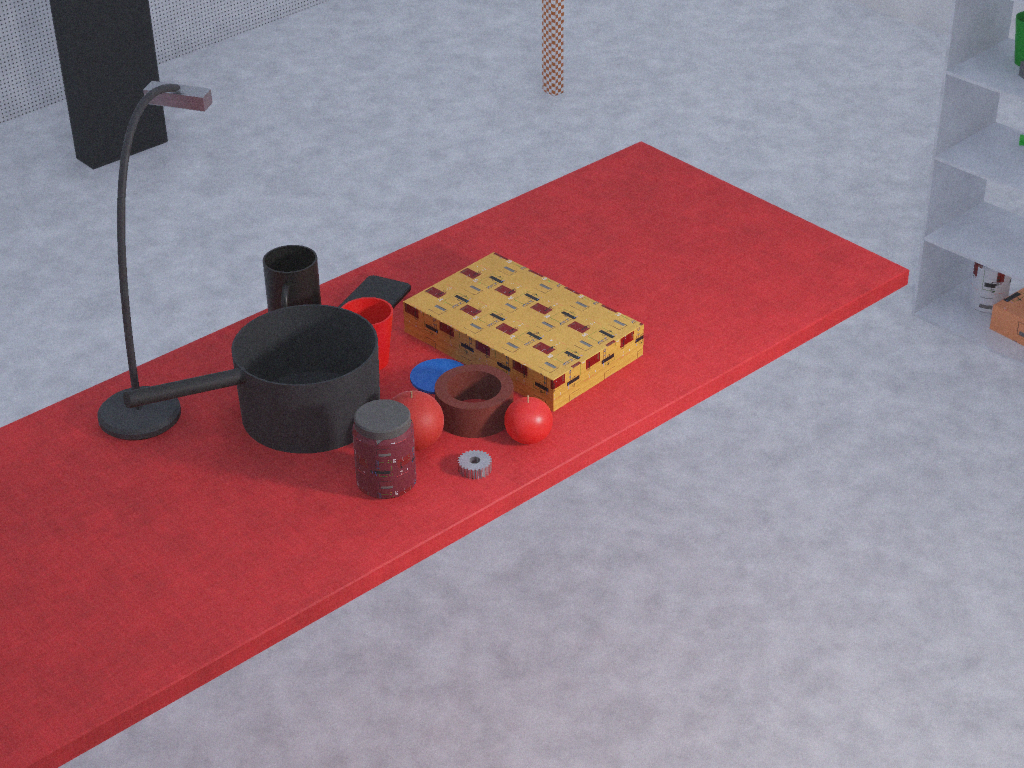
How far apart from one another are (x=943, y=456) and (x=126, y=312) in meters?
2.04

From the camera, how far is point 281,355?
2611mm

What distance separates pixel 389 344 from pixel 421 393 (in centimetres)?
19.5

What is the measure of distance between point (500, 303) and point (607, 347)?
19.2cm

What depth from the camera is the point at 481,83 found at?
5.40 metres

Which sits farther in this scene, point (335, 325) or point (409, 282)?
point (409, 282)

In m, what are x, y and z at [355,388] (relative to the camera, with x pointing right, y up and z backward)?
(-0.211, -0.006, -2.461)

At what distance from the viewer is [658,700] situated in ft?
10.84

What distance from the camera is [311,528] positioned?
2356 mm

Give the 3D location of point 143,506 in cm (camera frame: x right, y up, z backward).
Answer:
(-48.3, -16.1, -239.8)

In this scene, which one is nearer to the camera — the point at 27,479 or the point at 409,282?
the point at 27,479

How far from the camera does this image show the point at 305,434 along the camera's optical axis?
8.097ft

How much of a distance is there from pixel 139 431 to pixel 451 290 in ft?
1.69

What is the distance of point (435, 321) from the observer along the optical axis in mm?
2662

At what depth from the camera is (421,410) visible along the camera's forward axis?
244.4cm

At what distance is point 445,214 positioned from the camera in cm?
476.3

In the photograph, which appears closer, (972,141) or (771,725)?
(771,725)
